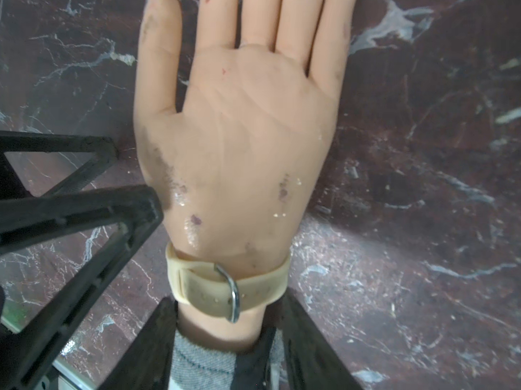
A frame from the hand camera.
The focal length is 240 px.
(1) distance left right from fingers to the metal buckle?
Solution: 2 mm to the right.
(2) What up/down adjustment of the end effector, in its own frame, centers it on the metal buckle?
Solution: 3 mm up.
